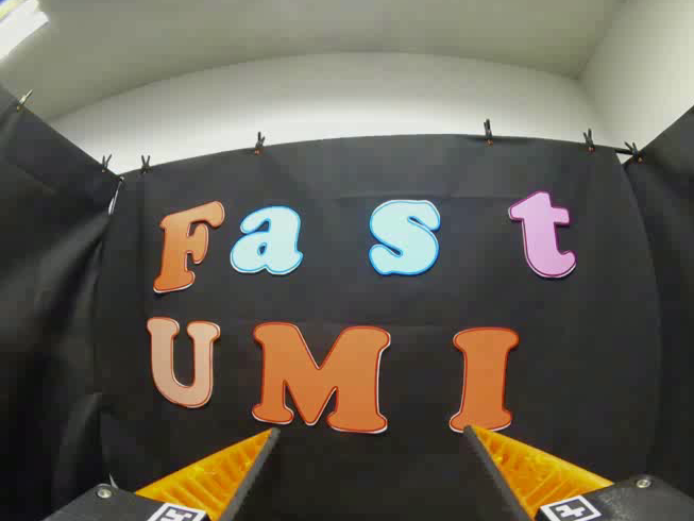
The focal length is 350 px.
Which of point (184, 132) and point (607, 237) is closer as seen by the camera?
point (607, 237)

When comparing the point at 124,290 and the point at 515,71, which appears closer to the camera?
the point at 124,290

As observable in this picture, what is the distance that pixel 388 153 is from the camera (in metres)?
0.971

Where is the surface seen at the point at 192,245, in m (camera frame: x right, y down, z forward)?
(-0.455, -0.059, 0.958)

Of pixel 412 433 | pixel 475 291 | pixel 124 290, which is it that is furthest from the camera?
pixel 124 290

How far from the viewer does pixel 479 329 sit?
74.5cm

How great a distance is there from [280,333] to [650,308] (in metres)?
1.003

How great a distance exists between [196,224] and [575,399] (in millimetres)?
1175

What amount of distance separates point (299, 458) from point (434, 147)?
1030 millimetres

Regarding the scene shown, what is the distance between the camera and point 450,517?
0.576 meters

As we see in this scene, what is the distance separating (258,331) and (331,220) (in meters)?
0.373

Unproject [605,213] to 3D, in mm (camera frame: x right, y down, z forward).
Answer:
(740, -178, 800)

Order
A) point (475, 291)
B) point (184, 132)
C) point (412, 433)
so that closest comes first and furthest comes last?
point (412, 433) → point (475, 291) → point (184, 132)

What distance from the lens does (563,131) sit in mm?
1483

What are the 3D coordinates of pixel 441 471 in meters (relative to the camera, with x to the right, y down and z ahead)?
(0.210, 0.547, 0.632)

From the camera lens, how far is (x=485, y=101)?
5.106 ft

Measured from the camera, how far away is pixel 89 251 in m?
0.961

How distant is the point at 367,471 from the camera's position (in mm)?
659

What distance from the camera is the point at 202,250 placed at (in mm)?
946

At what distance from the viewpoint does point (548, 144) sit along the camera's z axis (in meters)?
0.919

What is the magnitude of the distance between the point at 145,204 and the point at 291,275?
660mm

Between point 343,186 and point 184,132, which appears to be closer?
point 343,186

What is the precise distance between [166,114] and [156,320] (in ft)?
4.936
